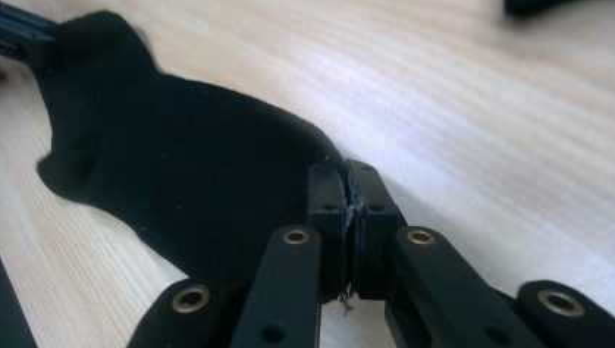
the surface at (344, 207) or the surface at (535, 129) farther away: The surface at (535, 129).
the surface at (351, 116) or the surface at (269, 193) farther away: The surface at (351, 116).
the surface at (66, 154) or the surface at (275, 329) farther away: The surface at (66, 154).
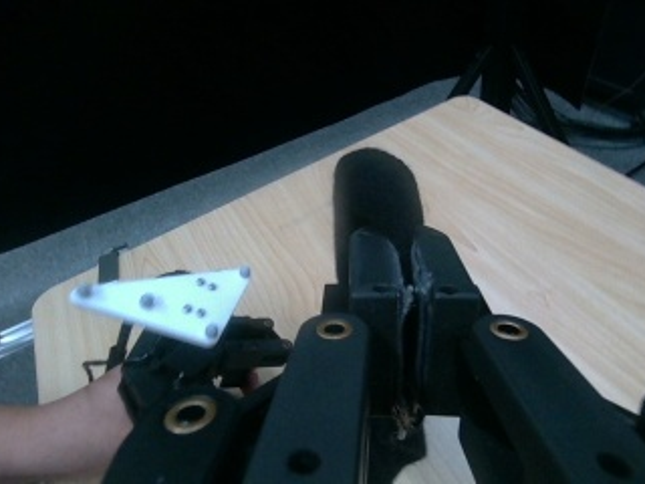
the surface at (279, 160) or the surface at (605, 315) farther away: The surface at (279, 160).
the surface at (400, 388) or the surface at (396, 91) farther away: The surface at (396, 91).
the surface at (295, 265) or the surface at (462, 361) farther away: The surface at (295, 265).
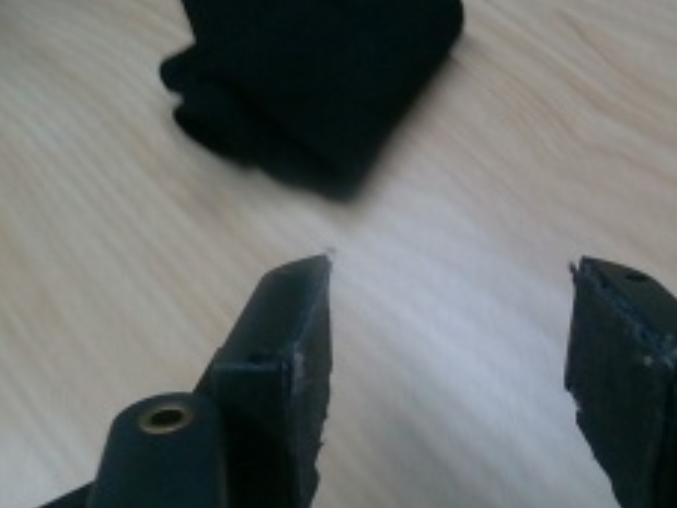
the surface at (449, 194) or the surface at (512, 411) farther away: The surface at (449, 194).
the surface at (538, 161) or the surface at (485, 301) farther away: The surface at (538, 161).
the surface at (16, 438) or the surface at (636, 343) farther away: The surface at (16, 438).
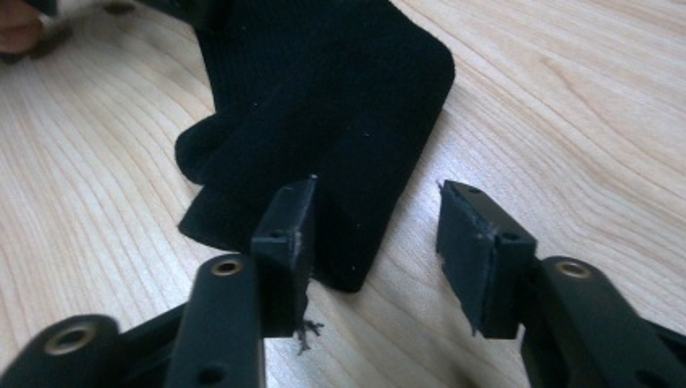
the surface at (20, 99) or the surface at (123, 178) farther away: The surface at (20, 99).
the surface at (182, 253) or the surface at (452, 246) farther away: The surface at (182, 253).
